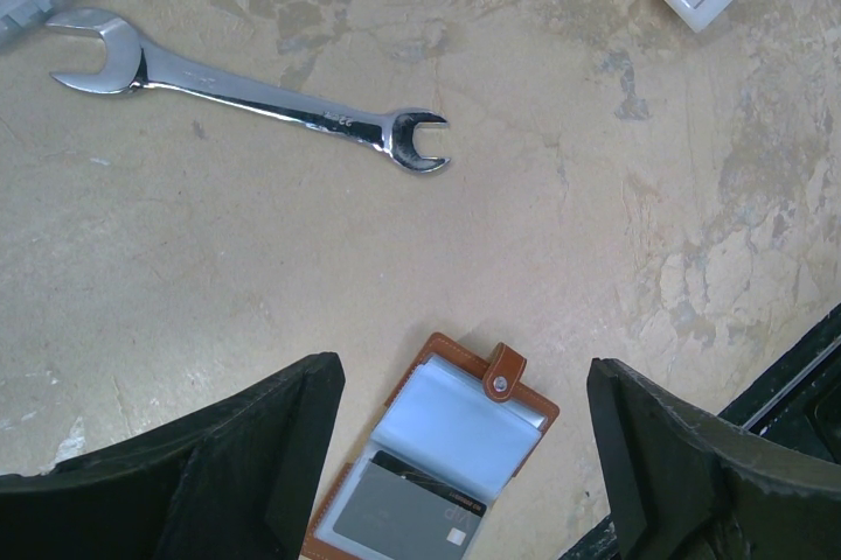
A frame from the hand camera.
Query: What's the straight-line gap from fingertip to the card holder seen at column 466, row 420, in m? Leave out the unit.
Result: 0.187
